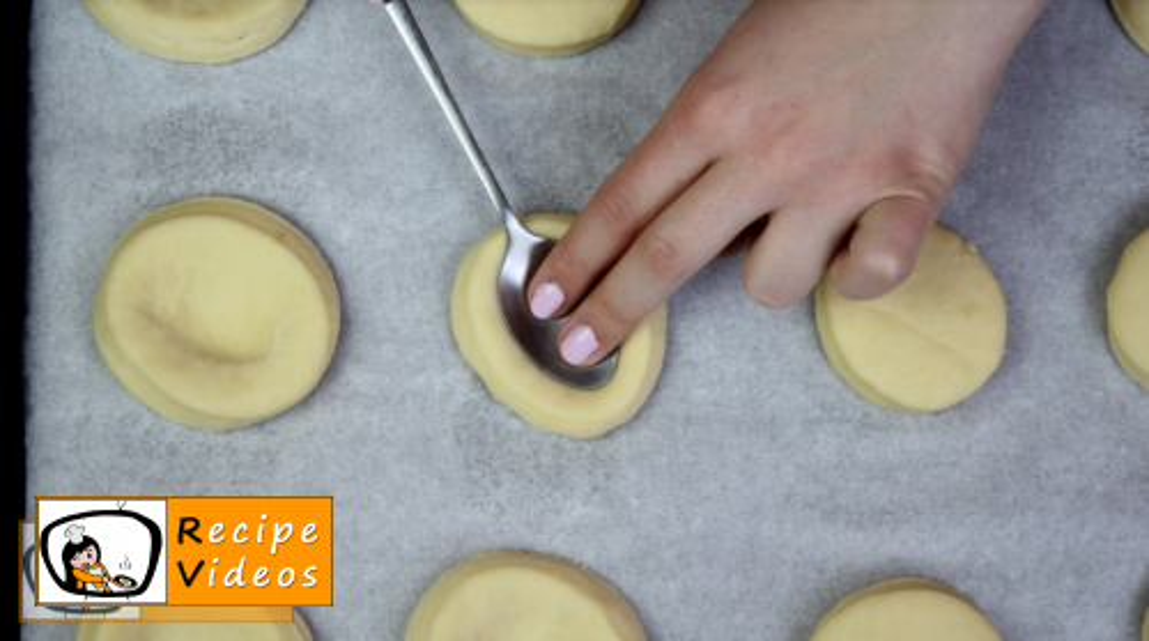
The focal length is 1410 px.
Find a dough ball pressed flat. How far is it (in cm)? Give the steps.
Position in the image: (217, 313)
Edge pixels: (99, 290), (336, 336)
Apparent span = sqrt((336 - 99)^2 + (336 - 290)^2) = 241 px
True span ≈ 7.8 cm
Distance = focal length * true span / apparent span = 1410 * 7.8 / 241 = 45.6 cm
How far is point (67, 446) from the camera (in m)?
0.457
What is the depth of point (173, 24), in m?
0.466
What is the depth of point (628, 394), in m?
0.454
